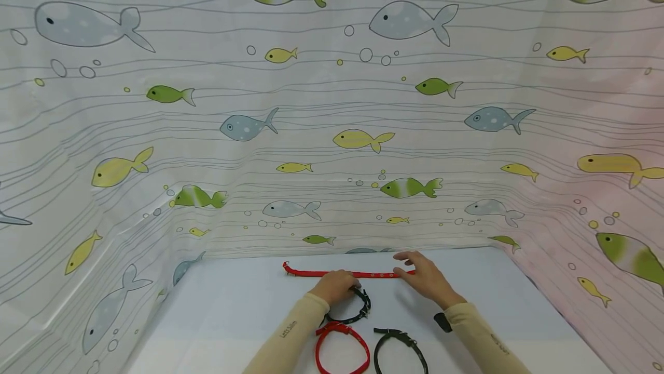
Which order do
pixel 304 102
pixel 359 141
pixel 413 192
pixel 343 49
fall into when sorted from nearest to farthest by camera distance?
1. pixel 343 49
2. pixel 304 102
3. pixel 359 141
4. pixel 413 192

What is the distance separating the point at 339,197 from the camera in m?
0.678

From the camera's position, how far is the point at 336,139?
587 millimetres

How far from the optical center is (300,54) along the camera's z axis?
477mm

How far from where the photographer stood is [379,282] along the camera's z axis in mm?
688

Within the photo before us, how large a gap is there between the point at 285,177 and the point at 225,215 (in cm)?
21.8

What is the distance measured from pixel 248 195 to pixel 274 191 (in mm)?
70

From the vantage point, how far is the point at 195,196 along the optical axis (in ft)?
2.079

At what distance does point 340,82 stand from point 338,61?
43mm

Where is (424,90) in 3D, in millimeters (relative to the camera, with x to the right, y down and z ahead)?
(191, -236, 533)

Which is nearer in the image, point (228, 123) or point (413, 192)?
point (228, 123)

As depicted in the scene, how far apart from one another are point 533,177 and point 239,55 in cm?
73.4

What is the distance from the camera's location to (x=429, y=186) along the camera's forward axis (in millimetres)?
681

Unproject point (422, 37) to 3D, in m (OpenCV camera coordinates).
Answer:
(0.169, -0.331, 0.483)

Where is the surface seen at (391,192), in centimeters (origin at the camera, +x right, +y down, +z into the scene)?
(15.2, 1.6, 67.3)

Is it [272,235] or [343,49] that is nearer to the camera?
[343,49]

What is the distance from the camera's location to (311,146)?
23.36 inches

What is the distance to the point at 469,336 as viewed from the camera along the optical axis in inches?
17.12

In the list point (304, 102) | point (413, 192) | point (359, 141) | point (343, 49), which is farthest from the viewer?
point (413, 192)

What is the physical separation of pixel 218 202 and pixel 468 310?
2.011 ft

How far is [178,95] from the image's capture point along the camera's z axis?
1.651 ft

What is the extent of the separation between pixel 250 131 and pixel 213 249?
1.500 ft
